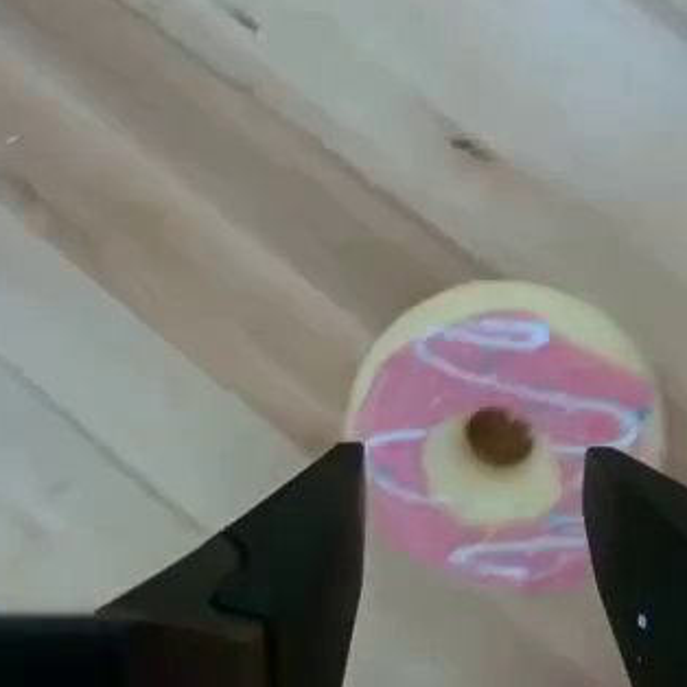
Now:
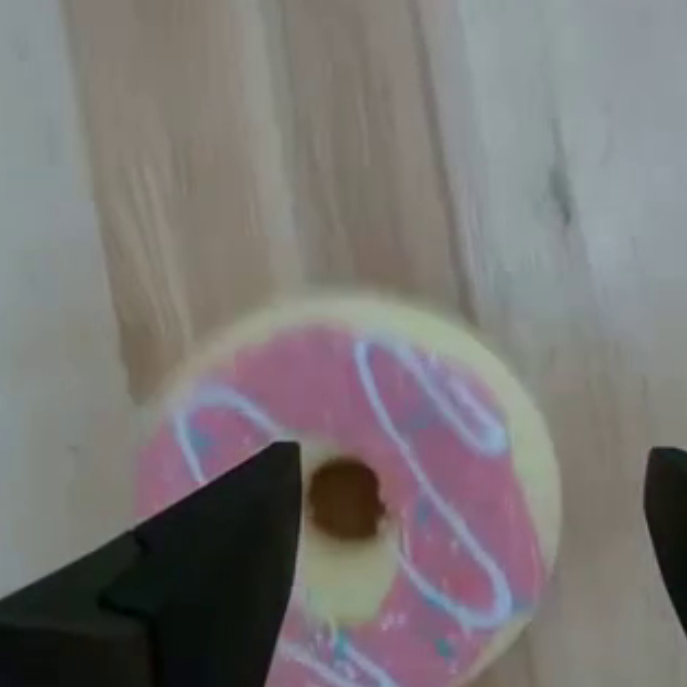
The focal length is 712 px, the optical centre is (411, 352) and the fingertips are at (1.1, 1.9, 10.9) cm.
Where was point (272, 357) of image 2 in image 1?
[383, 395]
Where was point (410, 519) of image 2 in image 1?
[535, 417]
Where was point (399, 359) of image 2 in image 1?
[447, 337]
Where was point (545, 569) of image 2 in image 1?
[648, 379]
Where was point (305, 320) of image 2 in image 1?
[382, 360]
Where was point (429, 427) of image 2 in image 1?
[497, 359]
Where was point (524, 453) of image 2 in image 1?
[568, 326]
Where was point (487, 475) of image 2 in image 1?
[553, 357]
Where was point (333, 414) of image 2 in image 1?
[439, 396]
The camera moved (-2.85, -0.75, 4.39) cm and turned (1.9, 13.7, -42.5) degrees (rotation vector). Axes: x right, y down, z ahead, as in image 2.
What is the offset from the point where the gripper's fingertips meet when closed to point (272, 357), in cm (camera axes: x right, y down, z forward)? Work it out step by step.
Same point in image 1: (383, 395)
Lens distortion: small
With the camera's turn undone = (383, 395) rotated by (-1.9, -13.7, 42.5) degrees = (191, 325)
Shift in x = 191 - 272 = -81 px
Pixels from centre = 191 - 411 = -220 px
Depth = (focal length × move right - pixels from centre × move ahead) / shift = (712 × (-2.85) - (-220) × 4.39) / (-81) = (-2029.2 - (-965.8)) / (-81) = -1063.4 / (-81) = 13.1 cm
Right of the camera = (x - centre x) × depth / focal length = (272 - 411) × 13.1 / 712 = -2.6 cm
Down from the camera = (y - centre y) × depth / focal length = (357 - 352) × 13.1 / 712 = 0.1 cm
From the fingertips = (right, down, depth) - fingertips = (-2.6, 0.1, 13.1) - (1.1, 1.9, 10.9) = (-3.7, -1.8, 2.2) cm
Between the fingers? no
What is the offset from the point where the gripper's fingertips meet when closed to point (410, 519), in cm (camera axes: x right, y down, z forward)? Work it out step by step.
Same point in image 1: (535, 417)
Lens distortion: small
With the camera's turn undone = (535, 417) rotated by (-1.9, -13.7, 42.5) degrees = (294, 445)
Shift in x = 294 - 410 = -116 px
Pixels from centre = 294 - 411 = -117 px
Depth = (focal length × move right - pixels from centre × move ahead) / shift = (712 × (-2.85) - (-117) × 4.39) / (-116) = (-2029.2 - (-513.63)) / (-116) = -1515.57 / (-116) = 13.1 cm
Right of the camera = (x - centre x) × depth / focal length = (410 - 411) × 13.1 / 712 = 0.0 cm
Down from the camera = (y - centre y) × depth / focal length = (519 - 352) × 13.1 / 712 = 3.1 cm
From the fingertips = (right, down, depth) - fingertips = (0.0, 3.1, 13.1) - (1.1, 1.9, 10.9) = (-1.1, 1.2, 2.2) cm
Between the fingers? no
